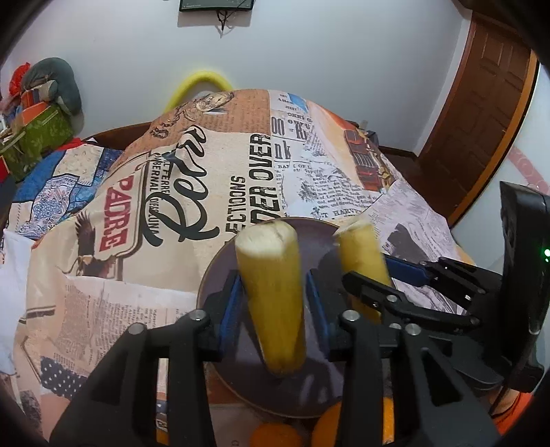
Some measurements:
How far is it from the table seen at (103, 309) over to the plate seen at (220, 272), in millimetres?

119 mm

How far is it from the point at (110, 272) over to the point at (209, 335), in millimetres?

158 mm

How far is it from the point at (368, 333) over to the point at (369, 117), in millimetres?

1865 mm

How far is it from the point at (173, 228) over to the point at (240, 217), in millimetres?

81 mm

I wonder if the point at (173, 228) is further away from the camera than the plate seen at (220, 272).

yes

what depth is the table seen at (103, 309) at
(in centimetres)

12.8 cm

